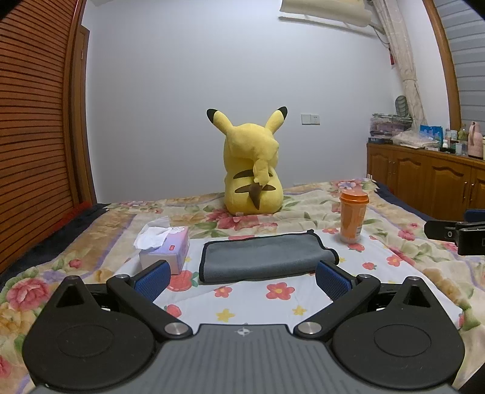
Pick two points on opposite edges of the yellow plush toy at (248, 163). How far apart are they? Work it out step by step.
Physical span ~ 34.6 cm
Opposite edges: (247, 123), (250, 214)
Apparent span = sqrt((250 - 247)**2 + (214 - 123)**2) = 91 px
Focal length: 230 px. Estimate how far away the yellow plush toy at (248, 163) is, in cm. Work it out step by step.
Depth = focal length * physical span / apparent span = 230 * 34.6 / 91 = 87.5 cm
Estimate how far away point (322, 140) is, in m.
1.82
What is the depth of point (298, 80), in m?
1.65
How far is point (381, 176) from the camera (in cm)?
171.2
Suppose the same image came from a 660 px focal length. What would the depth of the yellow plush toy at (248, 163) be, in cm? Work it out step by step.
Depth = focal length * physical span / apparent span = 660 * 34.6 / 91 = 250.9 cm
